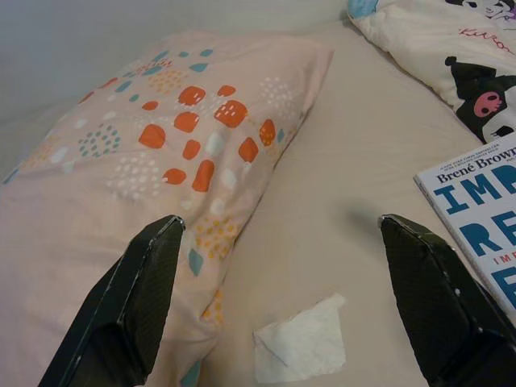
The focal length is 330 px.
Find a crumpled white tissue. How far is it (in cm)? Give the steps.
Pixel: (301, 343)
Edge pixels: (254, 352), (341, 332)
Size in pixels = sqrt((341 - 254)^2 + (352 - 332)^2) = 89 px
Physical size: about 9.5 cm
Depth = focal length * physical size / size in pixels = 330 * 9.5 / 89 = 35.2 cm
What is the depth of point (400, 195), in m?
0.446
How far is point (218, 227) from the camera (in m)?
0.348
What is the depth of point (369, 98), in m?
0.589
